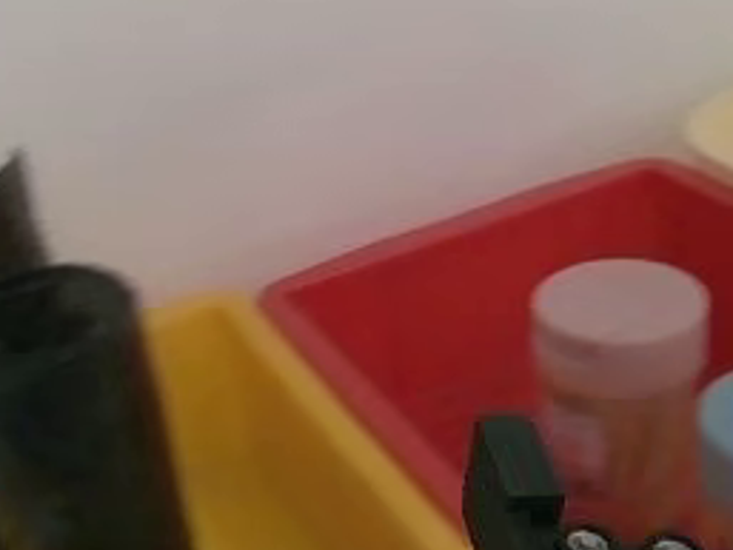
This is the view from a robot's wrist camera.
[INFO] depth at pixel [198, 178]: 43.7 centimeters
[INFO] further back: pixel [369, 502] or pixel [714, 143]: pixel [714, 143]
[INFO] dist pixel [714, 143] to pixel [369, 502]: 27.4 centimeters
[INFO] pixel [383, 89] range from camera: 46.8 centimeters
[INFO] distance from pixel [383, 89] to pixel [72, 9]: 13.4 centimeters
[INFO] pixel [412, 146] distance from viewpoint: 48.4 centimeters
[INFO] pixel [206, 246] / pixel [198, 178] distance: 2.9 centimeters
